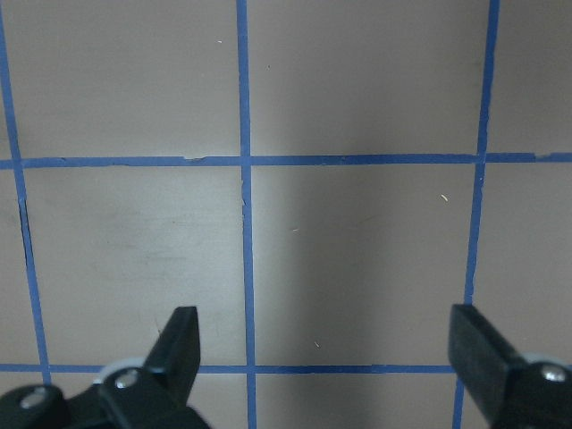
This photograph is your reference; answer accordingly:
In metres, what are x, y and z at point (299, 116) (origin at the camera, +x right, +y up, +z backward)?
(0.006, 0.096, -0.418)

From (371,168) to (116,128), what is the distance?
10.30 inches

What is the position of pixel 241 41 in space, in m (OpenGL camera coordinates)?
(-0.050, 0.166, -0.404)

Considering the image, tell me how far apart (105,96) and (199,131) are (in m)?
0.100

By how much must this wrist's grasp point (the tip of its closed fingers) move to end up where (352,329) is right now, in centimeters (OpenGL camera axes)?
(5.4, -9.1, -30.5)

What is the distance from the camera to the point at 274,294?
1.501 feet

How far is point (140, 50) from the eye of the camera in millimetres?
407

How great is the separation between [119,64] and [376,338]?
0.393m

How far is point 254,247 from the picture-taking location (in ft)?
1.465

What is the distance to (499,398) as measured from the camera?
0.351 feet

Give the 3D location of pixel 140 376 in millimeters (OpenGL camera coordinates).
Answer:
(-37, -40, -101)

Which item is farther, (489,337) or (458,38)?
(458,38)

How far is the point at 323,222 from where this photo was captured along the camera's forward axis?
0.440 meters

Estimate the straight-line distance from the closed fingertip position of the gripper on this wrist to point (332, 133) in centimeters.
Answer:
28.8

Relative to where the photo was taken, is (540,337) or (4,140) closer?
(4,140)

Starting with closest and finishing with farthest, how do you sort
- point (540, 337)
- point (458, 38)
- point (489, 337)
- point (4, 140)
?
point (489, 337) → point (458, 38) → point (4, 140) → point (540, 337)

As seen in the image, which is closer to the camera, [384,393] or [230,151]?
[230,151]

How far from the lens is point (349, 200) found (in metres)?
0.434

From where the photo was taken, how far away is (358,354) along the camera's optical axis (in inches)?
18.53

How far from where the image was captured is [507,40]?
400 millimetres

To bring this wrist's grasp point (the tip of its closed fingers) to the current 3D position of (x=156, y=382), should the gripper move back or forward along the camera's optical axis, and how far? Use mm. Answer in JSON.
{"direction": "back", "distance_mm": 56}

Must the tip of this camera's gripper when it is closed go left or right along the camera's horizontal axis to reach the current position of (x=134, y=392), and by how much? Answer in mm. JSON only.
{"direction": "left", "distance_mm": 47}

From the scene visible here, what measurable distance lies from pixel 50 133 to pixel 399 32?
1.186ft

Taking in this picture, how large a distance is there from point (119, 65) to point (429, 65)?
0.303 meters

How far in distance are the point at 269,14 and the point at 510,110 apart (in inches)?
10.01

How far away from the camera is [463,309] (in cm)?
13.6

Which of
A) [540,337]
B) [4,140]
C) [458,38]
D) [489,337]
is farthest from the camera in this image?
[540,337]
